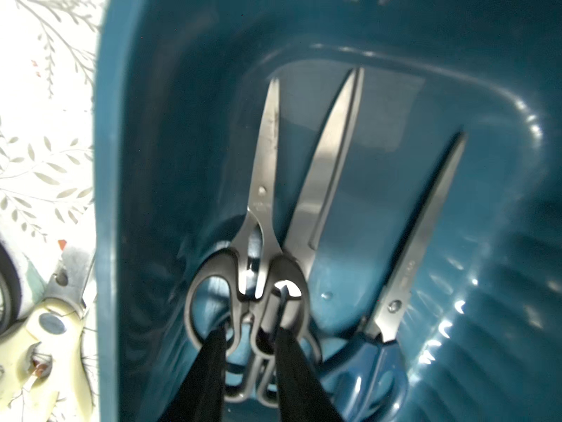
**Compute the depth of point (302, 74) in camera coordinates. (Unit: inches) A rough figure will do. Return JSON.**
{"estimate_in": 4}

**From the camera, how far is point (279, 160) in inches? A rough figure will do. Return JSON.**
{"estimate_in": 4}

**What distance separates point (399, 197) from the camera in inches? A rough figure will do. Return JSON.**
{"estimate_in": 5}

**Estimate, in the real 3D scene, the distance from point (362, 359) to point (302, 74). (Unit: inches) A rough figure will do. Return JSON.**
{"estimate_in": 6}

**Estimate the distance from the camera to point (24, 260). (Unit: inches) A rough figure will do. Return JSON.**
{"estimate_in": 5}

**Based on this photo, what's the distance between point (39, 263) and point (399, 197) in inches? A rough figure will do. Return JSON.**
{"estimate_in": 8}

**What's the z-distance of point (20, 304) from the camera in inches? A rough figure will do. Return JSON.**
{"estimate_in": 5}

